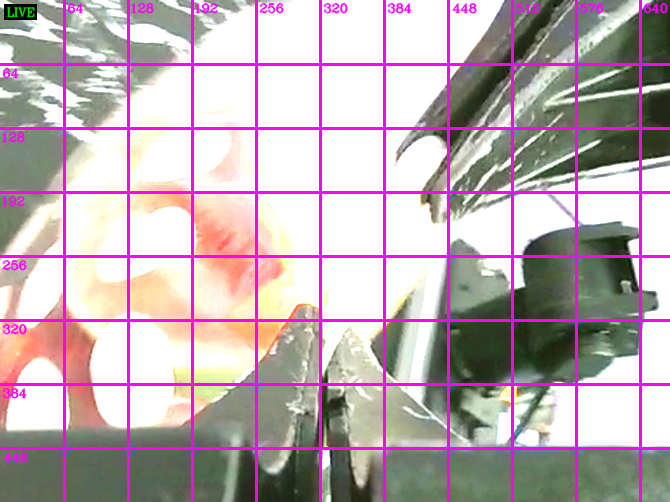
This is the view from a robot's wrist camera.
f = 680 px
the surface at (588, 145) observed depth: 18 centimetres
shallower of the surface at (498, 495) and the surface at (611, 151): the surface at (498, 495)
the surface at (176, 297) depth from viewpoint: 18 centimetres
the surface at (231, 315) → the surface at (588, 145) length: 10 centimetres
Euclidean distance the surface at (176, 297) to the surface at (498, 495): 16 centimetres
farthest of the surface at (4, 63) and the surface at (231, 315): the surface at (4, 63)
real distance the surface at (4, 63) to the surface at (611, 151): 34 centimetres
